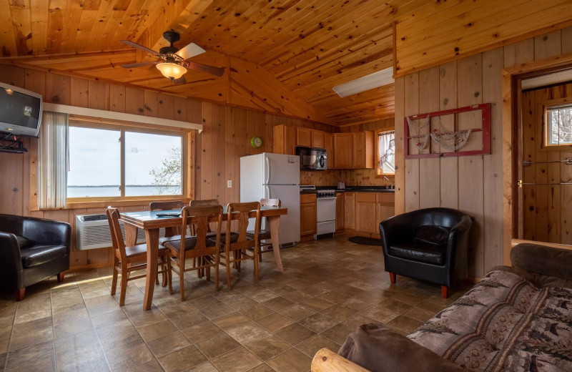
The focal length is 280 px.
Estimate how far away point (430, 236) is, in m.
2.978
